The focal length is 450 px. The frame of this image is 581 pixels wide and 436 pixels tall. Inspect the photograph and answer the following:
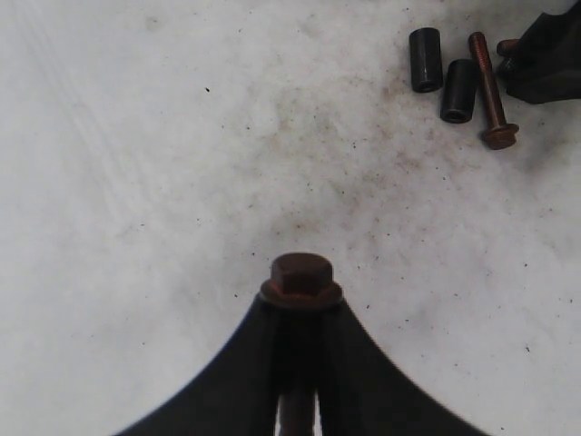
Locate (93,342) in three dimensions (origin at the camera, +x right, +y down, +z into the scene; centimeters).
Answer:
(-10.2, 7.5, 23.4)

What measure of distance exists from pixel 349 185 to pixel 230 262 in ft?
0.27

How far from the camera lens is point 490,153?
0.27m

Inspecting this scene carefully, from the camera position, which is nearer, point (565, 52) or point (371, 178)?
point (565, 52)

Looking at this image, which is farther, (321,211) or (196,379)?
(321,211)

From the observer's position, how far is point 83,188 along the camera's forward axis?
0.25m

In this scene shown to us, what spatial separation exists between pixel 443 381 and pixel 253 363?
0.20 metres

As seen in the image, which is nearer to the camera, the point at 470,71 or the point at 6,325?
the point at 6,325

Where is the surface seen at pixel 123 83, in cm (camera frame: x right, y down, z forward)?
(-9.8, -6.7, 26.2)

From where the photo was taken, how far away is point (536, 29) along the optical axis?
0.779 ft

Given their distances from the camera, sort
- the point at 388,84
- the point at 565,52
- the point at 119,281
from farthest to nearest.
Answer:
the point at 388,84 → the point at 119,281 → the point at 565,52

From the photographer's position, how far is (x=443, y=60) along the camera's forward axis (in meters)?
0.28

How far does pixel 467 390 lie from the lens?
243 mm

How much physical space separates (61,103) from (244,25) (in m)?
0.12

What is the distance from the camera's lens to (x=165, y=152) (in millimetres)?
256

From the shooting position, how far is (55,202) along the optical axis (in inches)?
9.71

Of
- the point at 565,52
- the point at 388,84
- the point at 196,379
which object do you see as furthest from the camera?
the point at 388,84

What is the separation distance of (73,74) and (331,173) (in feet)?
0.52

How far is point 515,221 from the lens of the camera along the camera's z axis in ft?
0.86

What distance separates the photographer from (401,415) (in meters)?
0.07

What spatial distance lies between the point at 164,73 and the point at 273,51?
6.6cm

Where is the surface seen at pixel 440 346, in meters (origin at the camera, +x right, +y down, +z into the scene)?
(0.082, 0.081, 0.247)

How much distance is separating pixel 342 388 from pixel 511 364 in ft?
0.70
